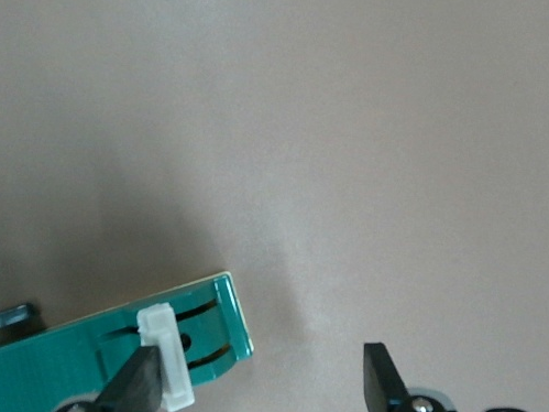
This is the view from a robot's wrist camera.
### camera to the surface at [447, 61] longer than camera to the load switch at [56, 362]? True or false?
True

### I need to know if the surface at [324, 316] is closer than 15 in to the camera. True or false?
True

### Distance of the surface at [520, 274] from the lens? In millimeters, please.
Depth: 269 mm.

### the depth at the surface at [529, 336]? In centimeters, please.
That's 27 cm.

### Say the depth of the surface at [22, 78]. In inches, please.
Estimated at 9 in.

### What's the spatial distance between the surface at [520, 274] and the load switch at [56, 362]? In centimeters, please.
The distance is about 27 cm.

